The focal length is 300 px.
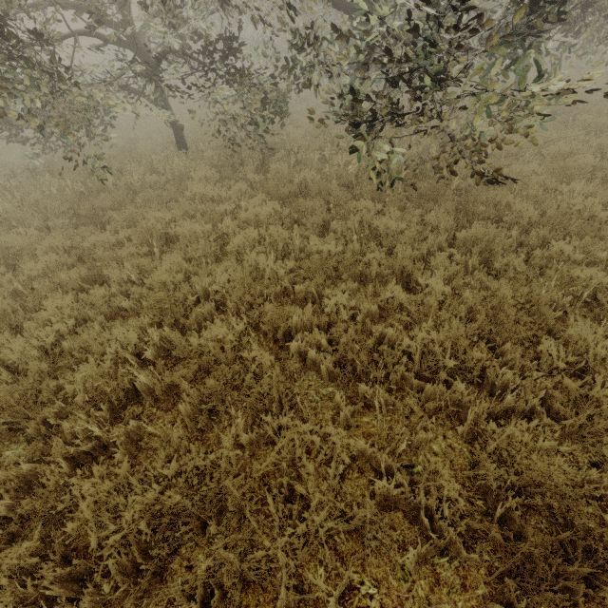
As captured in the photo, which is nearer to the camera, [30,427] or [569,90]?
[30,427]

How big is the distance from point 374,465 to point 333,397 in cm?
81

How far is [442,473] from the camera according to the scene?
8.27 ft

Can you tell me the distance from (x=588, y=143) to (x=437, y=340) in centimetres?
905

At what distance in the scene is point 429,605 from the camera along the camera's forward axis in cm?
211

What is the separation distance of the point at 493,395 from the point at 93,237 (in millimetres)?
7078

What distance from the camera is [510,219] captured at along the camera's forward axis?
5.48 meters

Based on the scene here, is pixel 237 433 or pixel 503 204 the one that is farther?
pixel 503 204

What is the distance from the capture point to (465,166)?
5070mm

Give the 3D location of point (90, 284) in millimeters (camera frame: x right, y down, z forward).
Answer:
(-3875, -354, 5523)

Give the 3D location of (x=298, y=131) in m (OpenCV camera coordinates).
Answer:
(-0.19, -6.40, 11.28)

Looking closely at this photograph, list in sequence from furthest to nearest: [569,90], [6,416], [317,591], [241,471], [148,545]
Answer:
1. [569,90]
2. [6,416]
3. [241,471]
4. [148,545]
5. [317,591]

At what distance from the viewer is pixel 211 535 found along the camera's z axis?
2.38 m

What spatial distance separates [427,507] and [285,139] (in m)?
11.5

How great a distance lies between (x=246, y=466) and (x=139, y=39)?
37.9 feet

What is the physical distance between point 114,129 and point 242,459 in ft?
63.6

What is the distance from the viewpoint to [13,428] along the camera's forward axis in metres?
3.47

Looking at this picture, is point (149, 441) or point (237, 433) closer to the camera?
point (237, 433)

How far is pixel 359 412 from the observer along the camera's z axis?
324 centimetres

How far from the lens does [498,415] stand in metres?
3.08

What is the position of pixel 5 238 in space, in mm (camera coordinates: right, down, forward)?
(-6350, -1383, 6461)

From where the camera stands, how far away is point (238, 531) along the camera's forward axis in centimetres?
253

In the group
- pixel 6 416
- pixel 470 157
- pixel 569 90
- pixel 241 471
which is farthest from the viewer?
pixel 470 157
